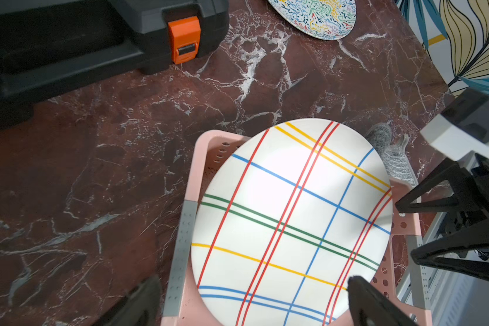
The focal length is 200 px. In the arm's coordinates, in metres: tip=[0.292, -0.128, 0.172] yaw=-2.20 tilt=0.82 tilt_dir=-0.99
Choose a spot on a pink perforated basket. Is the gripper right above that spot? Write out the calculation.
Pink perforated basket: pixel (212, 144)
Going straight down, the gripper lands at: (211, 258)
Gap right in the picture ≈ -0.012 m
Gap up in the picture ≈ 0.099 m
Picture right, in the arm's axes = (cos(yaw), sin(yaw)) = (cos(-2.20), sin(-2.20)) = (-0.589, -0.808)
Picture up, in the arm's axes = (-sin(yaw), cos(yaw)) = (0.808, -0.589)
Move = gap right * picture right + gap up * picture up = -0.012 * (-0.589, -0.808) + 0.099 * (0.808, -0.589) = (0.087, -0.049) m
Goal = tip + move = (0.292, -0.128) + (0.087, -0.049) = (0.379, -0.177) m
Distance to move = sqrt(0.087^2 + (-0.049)^2) = 0.100 m
Lined up (within 0.02 m)? 0.100 >= 0.02, so no
